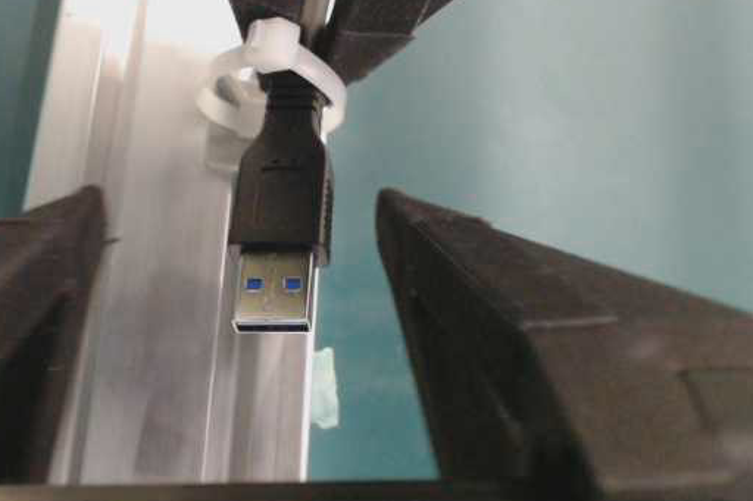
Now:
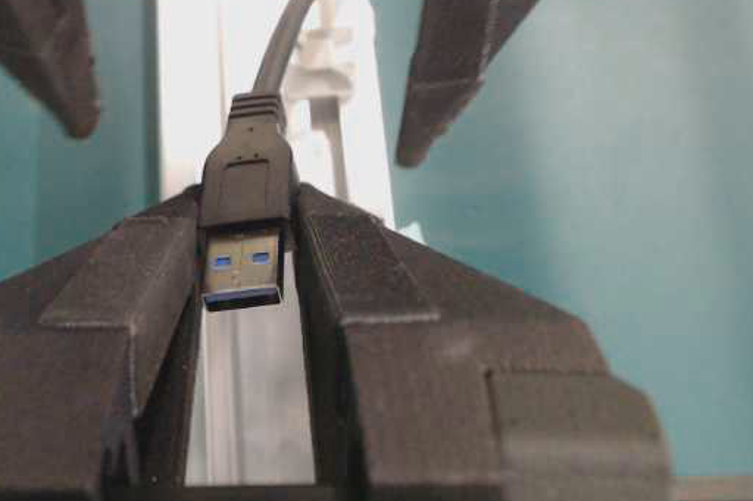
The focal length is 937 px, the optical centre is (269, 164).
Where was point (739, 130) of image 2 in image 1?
[726, 303]
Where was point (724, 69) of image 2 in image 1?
[720, 226]
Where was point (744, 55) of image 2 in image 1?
[744, 213]
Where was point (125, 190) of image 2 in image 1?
out of view
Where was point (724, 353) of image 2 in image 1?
out of view
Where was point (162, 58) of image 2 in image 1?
[50, 67]
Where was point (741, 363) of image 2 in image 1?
out of view
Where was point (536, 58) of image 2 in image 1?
[510, 165]
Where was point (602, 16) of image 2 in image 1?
[593, 131]
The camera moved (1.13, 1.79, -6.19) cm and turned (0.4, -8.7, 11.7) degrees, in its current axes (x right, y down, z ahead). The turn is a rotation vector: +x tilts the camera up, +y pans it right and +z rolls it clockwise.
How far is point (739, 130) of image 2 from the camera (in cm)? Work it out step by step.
In image 1: (726, 303)
Lens distortion: small
With the camera's turn undone = (726, 303) rotated by (-0.4, 8.7, -11.7) degrees = (940, 203)
Parallax in x = 940 - 739 = 201 px
Pixels from centre = 940 - 269 = 671 px
Depth = (focal length * move right - pixels from centre * move ahead) / parallax = (937 * 1.13 - 671 * (-6.19)) / 201 = (1058.81 - (-4153.49)) / 201 = 5212.3 / 201 = 25.9 cm
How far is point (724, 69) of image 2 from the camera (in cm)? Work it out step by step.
In image 1: (720, 226)
Lens distortion: small
With the camera's turn undone = (720, 226) rotated by (-0.4, 8.7, -11.7) degrees = (914, 122)
Parallax in x = 914 - 724 = 190 px
Pixels from centre = 914 - 269 = 645 px
Depth = (focal length * move right - pixels from centre * move ahead) / parallax = (937 * 1.13 - 645 * (-6.19)) / 190 = (1058.81 - (-3992.55)) / 190 = 5051.36 / 190 = 26.6 cm
